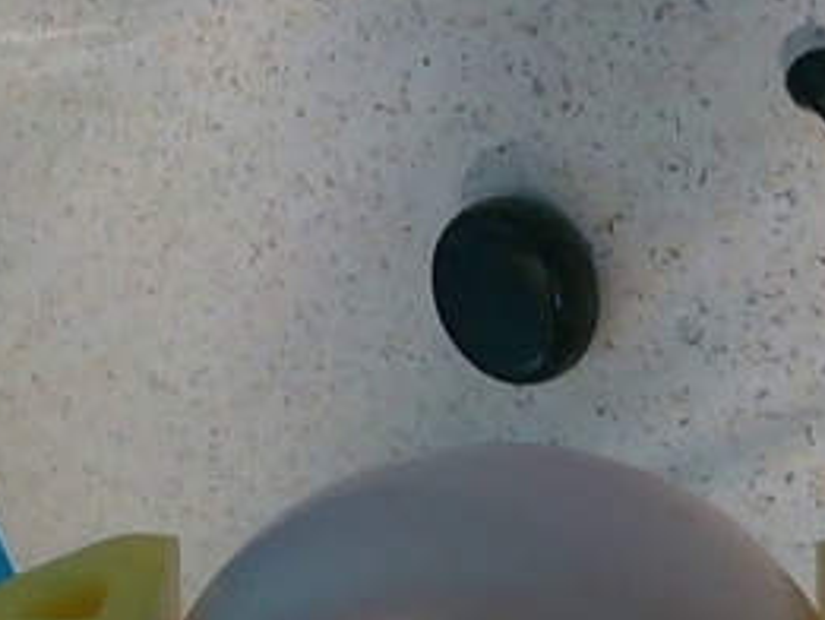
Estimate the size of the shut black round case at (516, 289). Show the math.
Real size ≈ 4.9 cm
Edge pixels: (516, 194), (516, 384)
Size in the image = 384 − 194 = 190 px
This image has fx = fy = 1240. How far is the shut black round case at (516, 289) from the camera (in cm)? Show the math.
Distance = focal length × real size / size in the image = 1240 × 4.9 / 190 = 32.0 cm
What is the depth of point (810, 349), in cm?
27.9
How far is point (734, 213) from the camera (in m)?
0.284
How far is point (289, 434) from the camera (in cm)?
42.8
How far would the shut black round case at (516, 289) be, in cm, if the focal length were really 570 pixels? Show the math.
Distance = focal length × real size / size in the image = 570 × 4.9 / 190 = 14.7 cm
